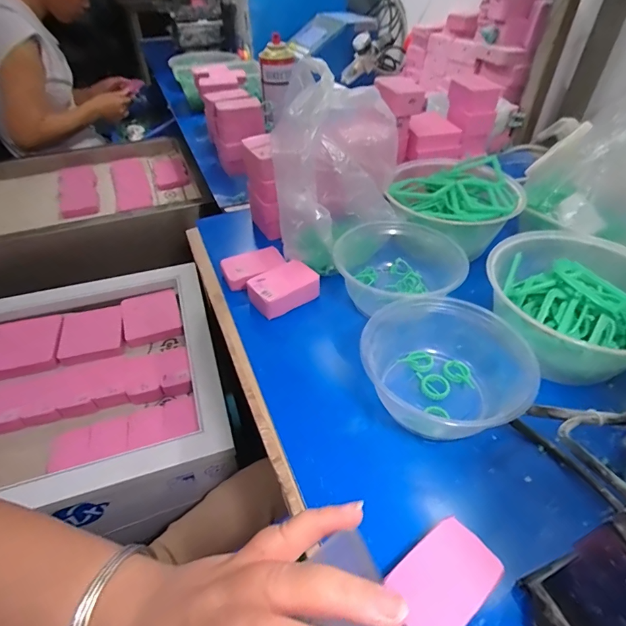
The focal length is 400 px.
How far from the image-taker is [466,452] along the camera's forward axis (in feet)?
1.057

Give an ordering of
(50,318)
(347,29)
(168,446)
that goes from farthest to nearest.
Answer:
(347,29)
(50,318)
(168,446)

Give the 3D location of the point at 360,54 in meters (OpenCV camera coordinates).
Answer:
(0.110, -0.596, 0.927)

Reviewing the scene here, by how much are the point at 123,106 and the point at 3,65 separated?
30.8 cm

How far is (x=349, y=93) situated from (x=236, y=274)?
0.744ft

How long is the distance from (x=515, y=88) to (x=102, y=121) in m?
1.045

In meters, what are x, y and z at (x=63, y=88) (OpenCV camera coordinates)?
(-0.636, -0.572, 1.025)

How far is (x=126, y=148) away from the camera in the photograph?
3.279 ft

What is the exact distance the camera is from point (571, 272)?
370 millimetres

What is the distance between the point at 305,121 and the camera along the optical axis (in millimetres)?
365

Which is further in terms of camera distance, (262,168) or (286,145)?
(262,168)

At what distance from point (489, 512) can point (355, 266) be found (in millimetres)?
288

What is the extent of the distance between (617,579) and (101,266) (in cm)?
90.4

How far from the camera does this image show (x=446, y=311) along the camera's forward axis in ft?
1.217

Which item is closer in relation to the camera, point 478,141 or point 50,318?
point 478,141

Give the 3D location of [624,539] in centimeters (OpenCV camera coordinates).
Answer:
(13.7, 9.9, 17.6)

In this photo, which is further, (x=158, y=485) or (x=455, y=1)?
(x=455, y=1)

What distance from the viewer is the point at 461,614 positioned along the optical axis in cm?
23.3

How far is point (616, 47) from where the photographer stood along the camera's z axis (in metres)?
0.624

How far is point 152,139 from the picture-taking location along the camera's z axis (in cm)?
107.2

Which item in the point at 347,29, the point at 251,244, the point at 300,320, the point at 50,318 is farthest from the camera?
the point at 347,29

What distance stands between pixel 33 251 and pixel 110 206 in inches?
8.00

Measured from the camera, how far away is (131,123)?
3.961 ft
